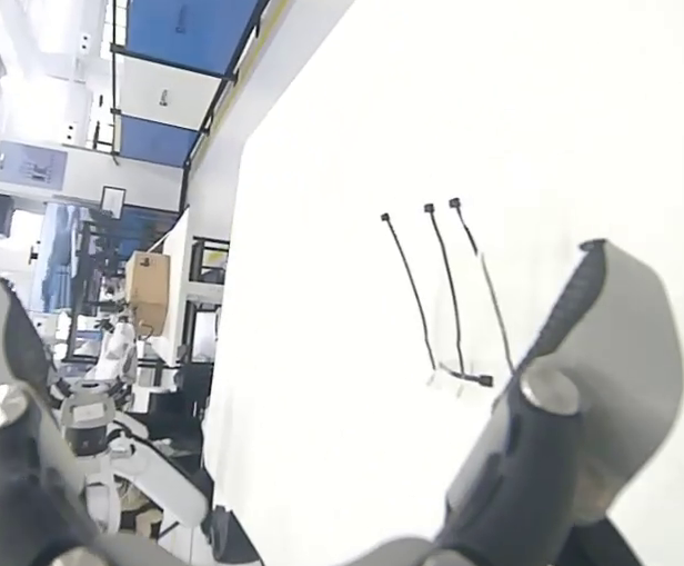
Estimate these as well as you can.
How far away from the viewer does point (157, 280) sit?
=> 1916 mm
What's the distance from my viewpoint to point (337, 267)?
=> 473 mm
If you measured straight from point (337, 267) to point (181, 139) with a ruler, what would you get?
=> 5129 mm
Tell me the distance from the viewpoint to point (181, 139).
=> 5071 mm
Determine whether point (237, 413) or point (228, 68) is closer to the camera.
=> point (237, 413)
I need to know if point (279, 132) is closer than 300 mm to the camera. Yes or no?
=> no
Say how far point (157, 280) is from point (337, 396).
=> 1642 mm
